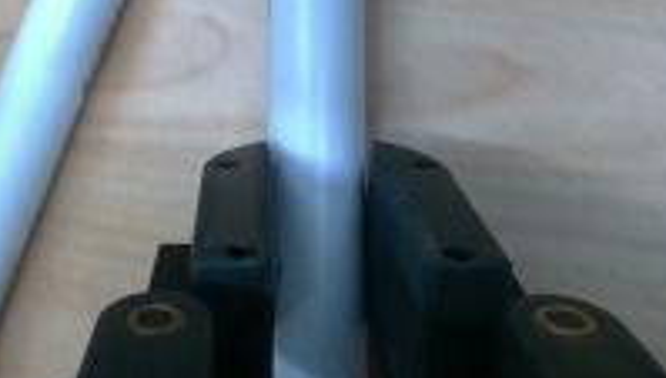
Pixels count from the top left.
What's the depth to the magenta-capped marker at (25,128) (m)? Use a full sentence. The photo places the magenta-capped marker at (25,128) at a depth of 0.117 m.
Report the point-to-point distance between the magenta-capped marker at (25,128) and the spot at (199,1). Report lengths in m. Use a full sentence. In the real scene, the magenta-capped marker at (25,128) and the spot at (199,1) are separated by 0.040 m, point to point.
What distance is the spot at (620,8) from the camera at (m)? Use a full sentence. The range from the camera to the spot at (620,8) is 0.120 m.
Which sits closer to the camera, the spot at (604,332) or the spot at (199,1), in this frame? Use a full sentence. Weighing the spot at (604,332) against the spot at (199,1) for camera distance, the nearer is the spot at (604,332).
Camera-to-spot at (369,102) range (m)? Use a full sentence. The spot at (369,102) appears at a camera distance of 0.123 m.
